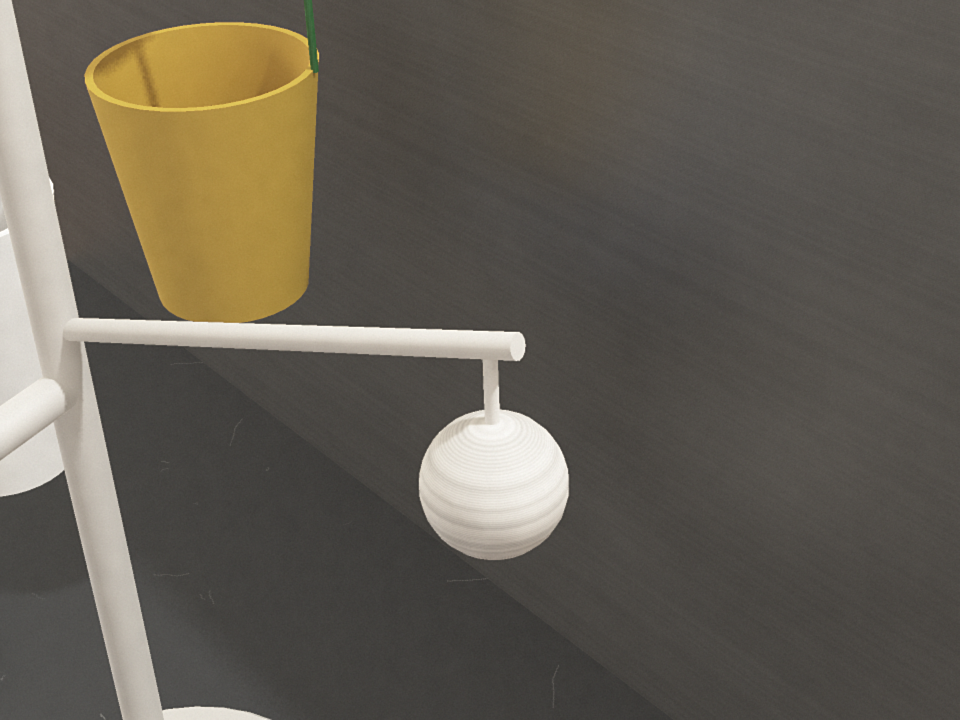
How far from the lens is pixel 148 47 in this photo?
57.8 cm

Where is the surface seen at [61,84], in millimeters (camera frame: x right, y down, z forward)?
(-255, -168, 901)

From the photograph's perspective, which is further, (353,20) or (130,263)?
(130,263)

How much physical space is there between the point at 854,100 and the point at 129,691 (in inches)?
12.70

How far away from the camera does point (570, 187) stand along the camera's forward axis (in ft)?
1.834

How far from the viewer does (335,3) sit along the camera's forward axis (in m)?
0.635

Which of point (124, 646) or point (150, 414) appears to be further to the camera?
point (150, 414)

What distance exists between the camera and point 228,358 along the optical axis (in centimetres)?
86.5

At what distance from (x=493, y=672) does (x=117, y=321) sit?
301 mm

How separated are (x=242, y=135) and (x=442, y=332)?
0.604 feet

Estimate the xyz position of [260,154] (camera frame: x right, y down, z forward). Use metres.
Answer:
(-0.079, -0.074, 0.535)

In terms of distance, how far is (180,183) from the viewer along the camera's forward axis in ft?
1.755

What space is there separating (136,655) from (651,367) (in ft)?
0.711

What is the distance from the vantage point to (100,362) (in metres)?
0.900

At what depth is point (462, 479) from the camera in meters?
0.374

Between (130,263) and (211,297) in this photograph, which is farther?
(130,263)

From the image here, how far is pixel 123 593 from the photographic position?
0.509 m
